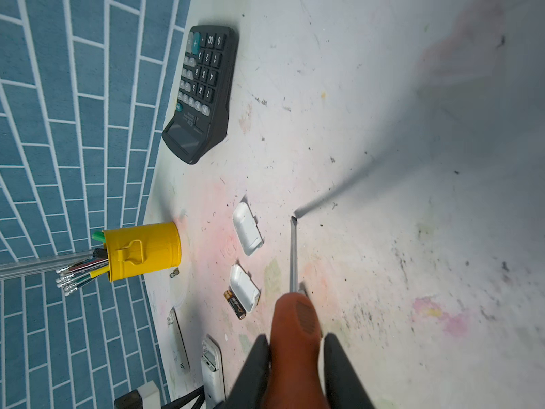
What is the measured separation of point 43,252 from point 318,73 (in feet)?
3.19

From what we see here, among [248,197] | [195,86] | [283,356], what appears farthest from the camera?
[195,86]

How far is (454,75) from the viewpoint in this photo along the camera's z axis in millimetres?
110

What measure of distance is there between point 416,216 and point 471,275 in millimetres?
38

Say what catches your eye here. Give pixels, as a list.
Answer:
- orange-handled screwdriver (295, 319)

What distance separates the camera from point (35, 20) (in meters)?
0.35

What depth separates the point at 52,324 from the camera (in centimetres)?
74.4

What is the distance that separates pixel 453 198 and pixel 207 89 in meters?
0.26

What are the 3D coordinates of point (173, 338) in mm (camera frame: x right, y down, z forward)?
(-251, 324, 609)

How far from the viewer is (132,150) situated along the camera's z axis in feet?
1.90

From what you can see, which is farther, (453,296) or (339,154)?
(339,154)

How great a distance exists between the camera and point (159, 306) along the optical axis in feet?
2.31

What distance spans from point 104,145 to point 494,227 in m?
0.65

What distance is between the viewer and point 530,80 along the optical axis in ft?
0.29

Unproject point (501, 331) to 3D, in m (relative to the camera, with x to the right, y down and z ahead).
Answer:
(0.112, 0.058, 0.100)

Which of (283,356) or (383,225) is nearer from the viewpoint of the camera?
(283,356)

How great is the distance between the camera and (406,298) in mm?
135

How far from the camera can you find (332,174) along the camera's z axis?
174mm
